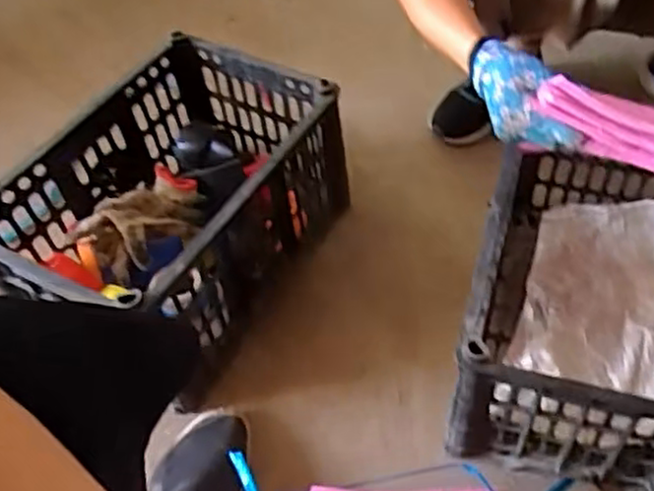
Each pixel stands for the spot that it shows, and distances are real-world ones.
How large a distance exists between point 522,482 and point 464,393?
0.175 metres

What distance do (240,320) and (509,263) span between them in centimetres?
36.7

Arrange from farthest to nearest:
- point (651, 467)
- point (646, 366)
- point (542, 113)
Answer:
point (646, 366) > point (651, 467) > point (542, 113)

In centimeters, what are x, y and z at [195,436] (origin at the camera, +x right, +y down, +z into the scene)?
(-14.5, 21.6, 81.1)

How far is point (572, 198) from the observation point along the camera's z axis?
3.101ft

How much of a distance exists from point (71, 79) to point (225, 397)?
2.565ft

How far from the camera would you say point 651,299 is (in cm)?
84.4

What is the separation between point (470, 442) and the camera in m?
0.765

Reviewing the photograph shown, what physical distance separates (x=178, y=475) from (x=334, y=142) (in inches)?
17.82

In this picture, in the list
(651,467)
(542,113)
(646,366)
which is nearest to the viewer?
(542,113)

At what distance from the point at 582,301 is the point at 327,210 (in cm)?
38.3

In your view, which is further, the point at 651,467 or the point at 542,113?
the point at 651,467

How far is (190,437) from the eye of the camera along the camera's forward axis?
811 mm

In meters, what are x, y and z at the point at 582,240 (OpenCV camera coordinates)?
(0.358, -0.007, 0.947)

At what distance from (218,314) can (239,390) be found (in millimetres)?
102

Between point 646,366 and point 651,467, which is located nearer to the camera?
point 651,467

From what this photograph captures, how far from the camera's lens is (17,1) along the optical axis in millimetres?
1600

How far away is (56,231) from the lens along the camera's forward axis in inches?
36.48

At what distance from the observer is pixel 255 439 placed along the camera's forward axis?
85.7 cm

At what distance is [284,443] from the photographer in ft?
2.791

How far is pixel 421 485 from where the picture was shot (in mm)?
711

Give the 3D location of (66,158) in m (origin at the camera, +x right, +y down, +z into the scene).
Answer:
(-0.315, -0.106, 0.909)
